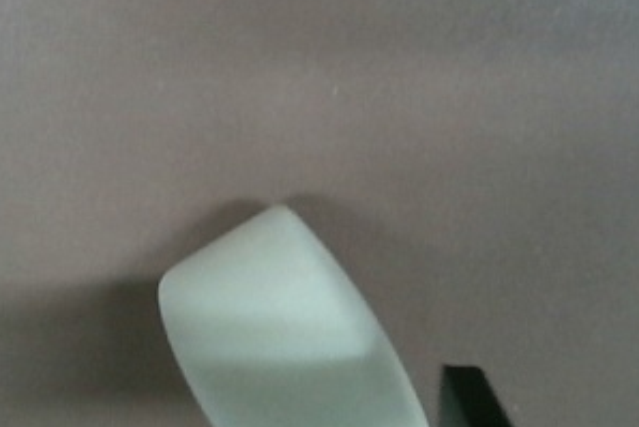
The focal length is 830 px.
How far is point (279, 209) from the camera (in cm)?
17.3
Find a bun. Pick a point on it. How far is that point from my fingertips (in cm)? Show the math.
Where the fingertips would meet: pixel (207, 418), depth ≈ 16.4 cm
Bun: pixel (290, 370), depth ≈ 15.1 cm
Forward = object depth - fingertip depth = 15.1 - 16.4 = -1.3 cm
Right of the fingertips ≈ 1.6 cm
Down from the fingertips ≈ -1.4 cm
Distance = √(forward² + right² + down²) = √((-1.3)² + 1.6² + (-1.4)²) = 2.5 cm
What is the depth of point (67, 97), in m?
0.177
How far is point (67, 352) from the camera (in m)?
0.184
